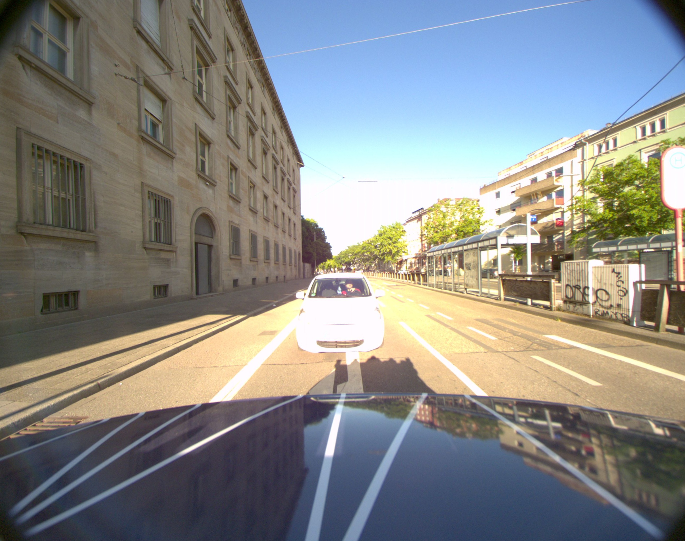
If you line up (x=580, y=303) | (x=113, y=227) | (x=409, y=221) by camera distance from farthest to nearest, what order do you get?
1. (x=409, y=221)
2. (x=113, y=227)
3. (x=580, y=303)

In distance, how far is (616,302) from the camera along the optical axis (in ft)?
18.0

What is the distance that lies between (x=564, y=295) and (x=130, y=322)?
41.7ft

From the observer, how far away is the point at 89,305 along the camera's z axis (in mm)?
7004

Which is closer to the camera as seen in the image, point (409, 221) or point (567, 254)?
point (567, 254)

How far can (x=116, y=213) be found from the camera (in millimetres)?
7882

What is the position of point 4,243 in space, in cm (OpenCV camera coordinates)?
(-744, -64, 527)

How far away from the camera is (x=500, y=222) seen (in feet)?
128

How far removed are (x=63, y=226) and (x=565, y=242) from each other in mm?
42460

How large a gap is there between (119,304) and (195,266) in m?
4.77

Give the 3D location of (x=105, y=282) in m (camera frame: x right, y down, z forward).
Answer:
(-7.41, 0.30, 7.49)

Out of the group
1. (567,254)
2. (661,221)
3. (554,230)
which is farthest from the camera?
(567,254)

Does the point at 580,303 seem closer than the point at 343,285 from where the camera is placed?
No

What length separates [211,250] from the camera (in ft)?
45.9

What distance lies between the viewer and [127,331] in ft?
20.9

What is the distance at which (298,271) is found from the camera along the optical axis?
1493 inches

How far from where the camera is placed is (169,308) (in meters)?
9.78

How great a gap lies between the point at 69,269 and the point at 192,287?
5.15 metres

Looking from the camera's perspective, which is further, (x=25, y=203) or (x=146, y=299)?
(x=146, y=299)

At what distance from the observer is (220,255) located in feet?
46.7

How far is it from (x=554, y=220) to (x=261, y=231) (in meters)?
34.7

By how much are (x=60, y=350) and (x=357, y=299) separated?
624 centimetres

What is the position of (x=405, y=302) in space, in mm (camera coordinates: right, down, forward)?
(2926, 1417, 11492)
